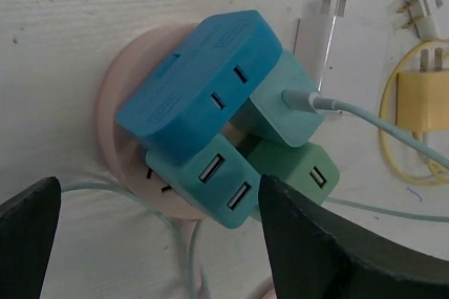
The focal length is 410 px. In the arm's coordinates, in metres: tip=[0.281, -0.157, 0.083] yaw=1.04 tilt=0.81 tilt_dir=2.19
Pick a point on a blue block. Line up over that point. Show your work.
Blue block: pixel (202, 82)
Going straight down, the gripper lands at: (123, 155)
Error right in the picture ≈ 0.012 m
Error up in the picture ≈ 0.037 m
Picture right, in the arm's axes = (cos(yaw), sin(yaw)) = (cos(1.04), sin(1.04)) = (0.506, 0.862)
Picture up, in the arm's axes = (-sin(yaw), cos(yaw)) = (-0.862, 0.506)
Move = error right × picture right + error up × picture up = 0.012 × (0.506, 0.862) + 0.037 × (-0.862, 0.506) = (-0.026, 0.029) m
Goal = tip + move = (0.281, -0.157) + (-0.026, 0.029) = (0.255, -0.128) m
Distance to move = √((-0.026)² + 0.029²) = 0.039 m
Lined up before moving (within 0.02 m)? 0.039 ≥ 0.02, so no
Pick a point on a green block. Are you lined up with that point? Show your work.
Green block: pixel (305, 168)
Going straight down, the gripper lands at: (123, 155)
Error right in the picture ≈ 0.067 m
Error up in the picture ≈ -0.001 m
Picture right, in the arm's axes = (cos(yaw), sin(yaw)) = (cos(1.04), sin(1.04)) = (0.506, 0.862)
Picture up, in the arm's axes = (-sin(yaw), cos(yaw)) = (-0.862, 0.506)
Move = error right × picture right + error up × picture up = 0.067 × (0.506, 0.862) + (-0.001) × (-0.862, 0.506) = (0.035, 0.057) m
Goal = tip + move = (0.281, -0.157) + (0.035, 0.057) = (0.316, -0.100) m
Distance to move = √(0.035² + 0.057²) = 0.067 m
Lined up (within 0.02 m)? 0.067 ≥ 0.02, so no
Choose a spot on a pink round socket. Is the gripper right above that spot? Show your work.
Pink round socket: pixel (137, 59)
Going straight down, the gripper lands at: (123, 155)
Error right in the picture ≈ 0.010 m
Error up in the picture ≈ 0.046 m
Picture right, in the arm's axes = (cos(yaw), sin(yaw)) = (cos(1.04), sin(1.04)) = (0.506, 0.862)
Picture up, in the arm's axes = (-sin(yaw), cos(yaw)) = (-0.862, 0.506)
Move = error right × picture right + error up × picture up = 0.010 × (0.506, 0.862) + 0.046 × (-0.862, 0.506) = (-0.035, 0.032) m
Goal = tip + move = (0.281, -0.157) + (-0.035, 0.032) = (0.246, -0.125) m
Distance to move = √((-0.035)² + 0.032²) = 0.047 m
Lined up (within 0.02 m)? 0.047 ≥ 0.02, so no
